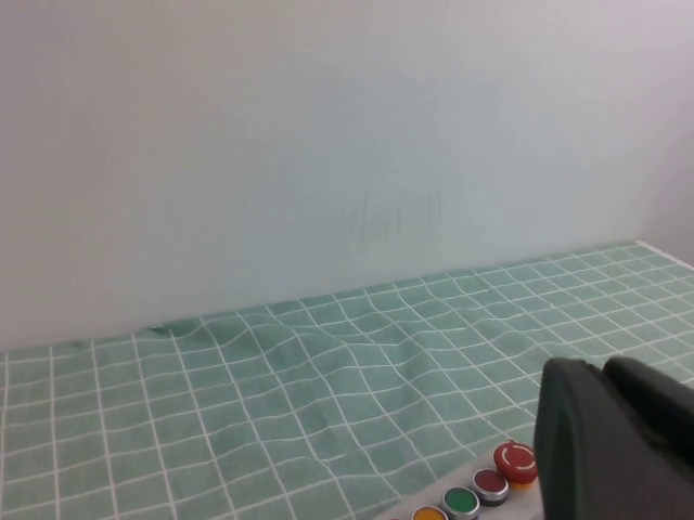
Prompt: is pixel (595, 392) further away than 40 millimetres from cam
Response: Yes.

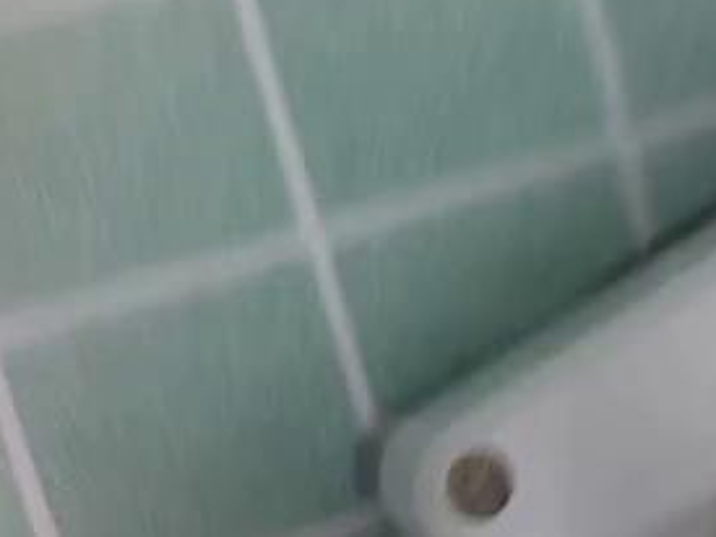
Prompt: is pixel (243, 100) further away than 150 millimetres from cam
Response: Yes.

